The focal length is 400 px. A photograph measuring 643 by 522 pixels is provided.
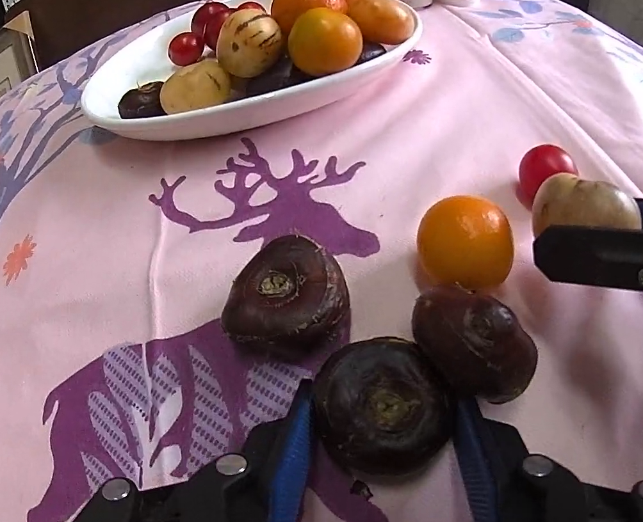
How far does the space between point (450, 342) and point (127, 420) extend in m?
0.120

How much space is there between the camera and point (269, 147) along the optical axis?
0.688 ft

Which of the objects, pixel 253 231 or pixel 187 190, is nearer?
pixel 253 231

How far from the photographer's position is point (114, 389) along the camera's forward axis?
5.37 inches

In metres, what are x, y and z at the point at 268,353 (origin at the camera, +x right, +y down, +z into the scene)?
(-0.019, 0.033, 0.137)

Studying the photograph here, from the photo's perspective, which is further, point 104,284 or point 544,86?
point 544,86

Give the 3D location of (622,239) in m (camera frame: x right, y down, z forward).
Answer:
(0.081, -0.008, 0.085)

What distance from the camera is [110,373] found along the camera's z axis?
0.140 meters

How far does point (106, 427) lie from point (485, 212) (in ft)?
0.535

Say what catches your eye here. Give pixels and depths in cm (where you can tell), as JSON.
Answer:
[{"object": "water chestnut", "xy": [383, 405]}, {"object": "white oval plate", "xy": [325, 91], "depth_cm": 19.2}, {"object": "glossy orange", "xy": [466, 242], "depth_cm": 12.4}, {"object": "red tomato", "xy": [546, 168]}]

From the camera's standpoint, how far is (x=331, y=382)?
4.17 inches

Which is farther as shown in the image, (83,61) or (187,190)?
(83,61)

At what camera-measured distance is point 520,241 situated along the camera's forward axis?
6.06 inches

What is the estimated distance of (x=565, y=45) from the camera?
0.272 meters

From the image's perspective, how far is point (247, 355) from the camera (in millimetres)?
138

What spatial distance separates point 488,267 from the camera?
0.407ft

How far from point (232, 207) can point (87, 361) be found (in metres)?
0.097

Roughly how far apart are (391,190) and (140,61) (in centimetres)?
26.9
